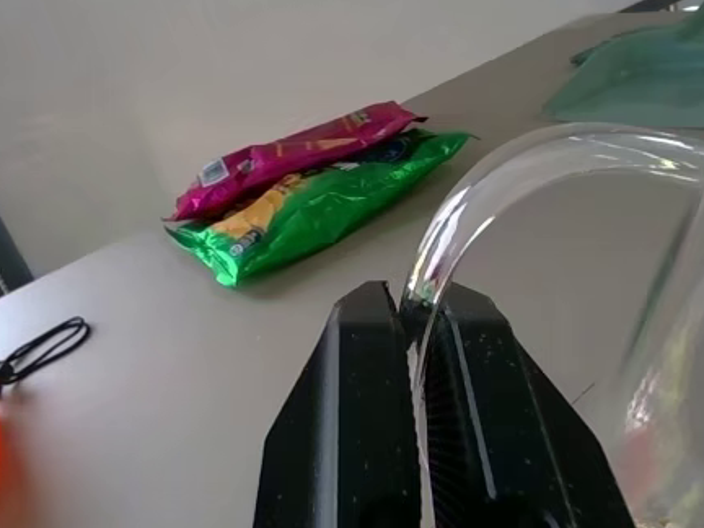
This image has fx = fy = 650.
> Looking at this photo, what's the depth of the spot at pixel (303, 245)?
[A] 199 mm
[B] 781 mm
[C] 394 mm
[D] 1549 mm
[C]
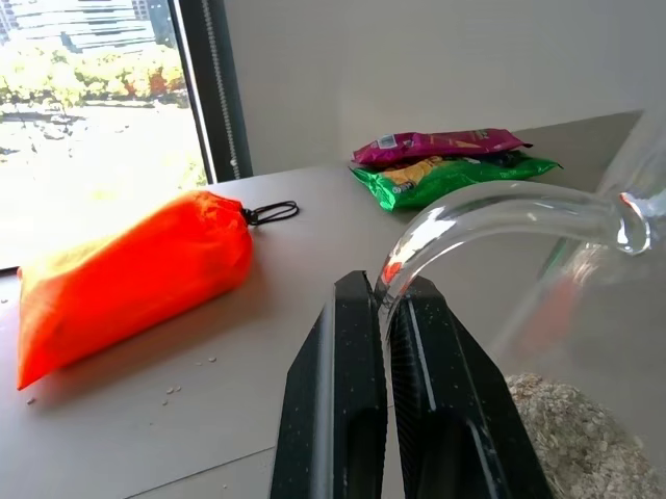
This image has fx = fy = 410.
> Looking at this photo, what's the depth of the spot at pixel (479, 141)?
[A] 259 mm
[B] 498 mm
[B]
